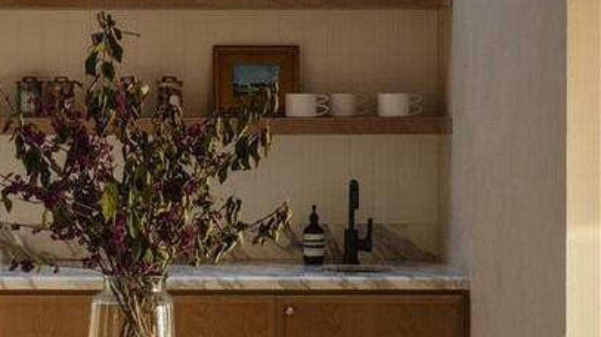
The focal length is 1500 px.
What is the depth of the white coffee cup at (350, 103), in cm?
534.4
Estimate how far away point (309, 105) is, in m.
5.328
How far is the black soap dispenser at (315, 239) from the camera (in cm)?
537.1
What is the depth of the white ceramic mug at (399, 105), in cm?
531.2
